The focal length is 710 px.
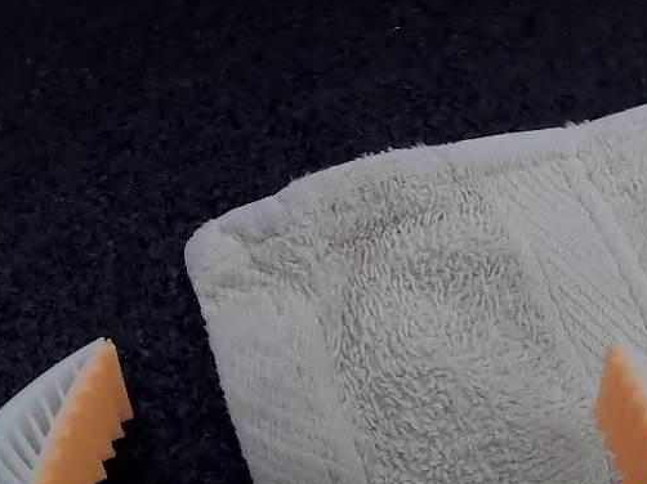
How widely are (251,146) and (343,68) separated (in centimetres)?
2.8

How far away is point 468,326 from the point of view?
0.408 feet

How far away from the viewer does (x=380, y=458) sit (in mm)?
112

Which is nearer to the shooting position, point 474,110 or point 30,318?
point 30,318

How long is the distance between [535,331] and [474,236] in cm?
2.2

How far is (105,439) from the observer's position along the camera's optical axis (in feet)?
0.329

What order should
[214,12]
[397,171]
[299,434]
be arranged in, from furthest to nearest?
[214,12] → [397,171] → [299,434]

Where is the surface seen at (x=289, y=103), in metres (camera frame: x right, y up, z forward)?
(-0.007, 0.028, 0.144)

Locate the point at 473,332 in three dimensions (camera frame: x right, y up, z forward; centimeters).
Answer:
(2.7, -1.6, 12.4)

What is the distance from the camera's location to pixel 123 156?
13.5 centimetres

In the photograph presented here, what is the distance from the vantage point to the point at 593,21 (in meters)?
0.168

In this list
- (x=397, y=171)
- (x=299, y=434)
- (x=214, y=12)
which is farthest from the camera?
(x=214, y=12)

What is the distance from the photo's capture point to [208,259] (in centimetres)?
12.2

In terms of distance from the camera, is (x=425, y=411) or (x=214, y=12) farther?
(x=214, y=12)

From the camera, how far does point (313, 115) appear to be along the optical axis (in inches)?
5.65

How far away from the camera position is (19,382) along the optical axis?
11.2 centimetres

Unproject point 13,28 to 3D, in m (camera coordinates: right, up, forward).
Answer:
(-0.076, 0.051, 0.148)

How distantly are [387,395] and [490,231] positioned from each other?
39 mm

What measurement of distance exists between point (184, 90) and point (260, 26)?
0.081 ft

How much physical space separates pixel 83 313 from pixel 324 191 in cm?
4.9

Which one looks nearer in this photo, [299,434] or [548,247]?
[299,434]

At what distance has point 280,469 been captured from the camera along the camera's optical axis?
0.357 ft
